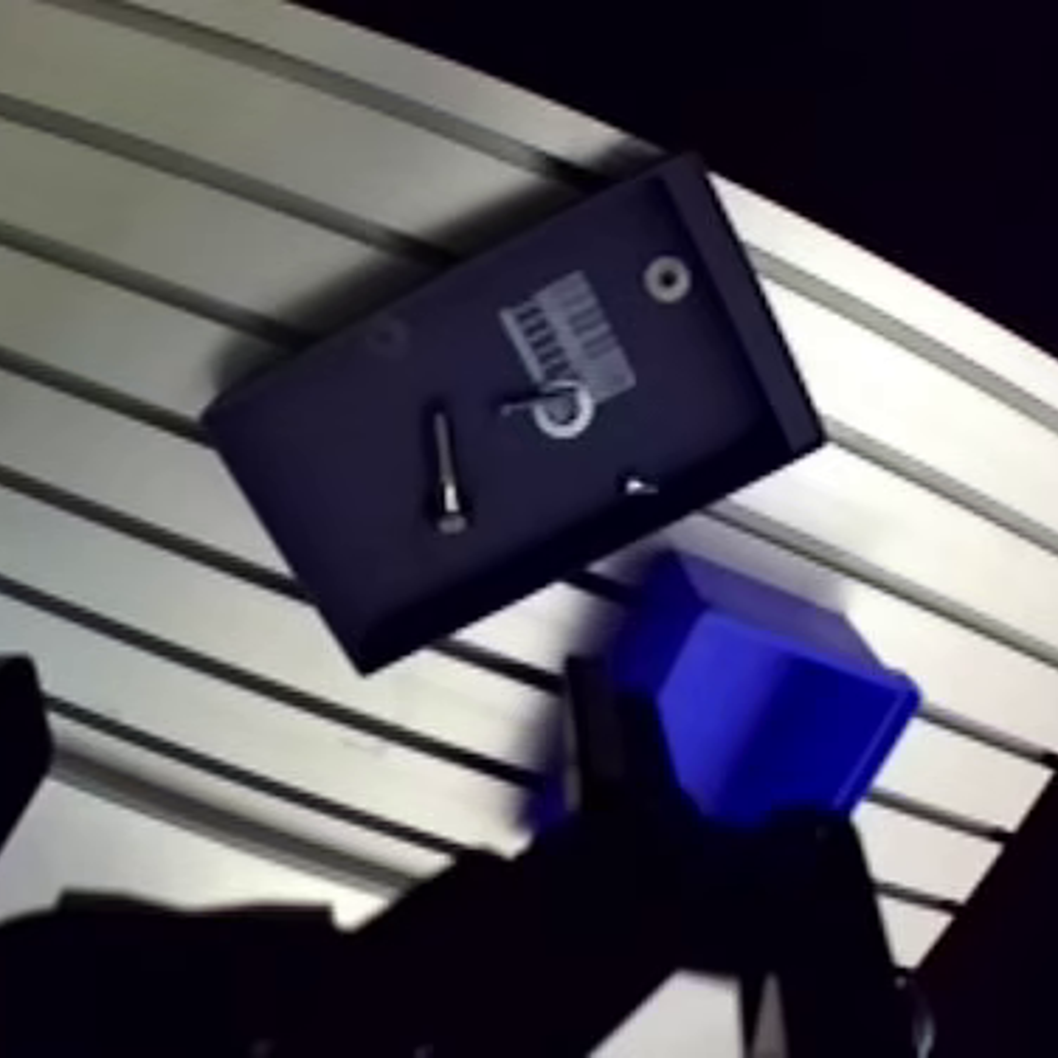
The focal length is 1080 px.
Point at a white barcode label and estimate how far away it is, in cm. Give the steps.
Pixel: (555, 324)
Opposite edges: (540, 292), (594, 400)
Span in the image = √((594 − 540)² + (400 − 292)²) = 121 px
Real span ≈ 4.7 cm
Distance = focal length × real span / span in the image = 1080 × 4.7 / 121 = 42.0 cm
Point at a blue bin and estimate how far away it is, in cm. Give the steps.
Pixel: (786, 710)
Opposite edges: (618, 641), (880, 766)
Span in the image = √((880 − 618)² + (766 − 641)²) = 290 px
Real span ≈ 12.0 cm
Distance = focal length × real span / span in the image = 1080 × 12.0 / 290 = 44.7 cm
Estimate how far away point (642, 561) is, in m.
0.45
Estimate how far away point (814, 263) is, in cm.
40.7
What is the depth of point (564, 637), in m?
0.46
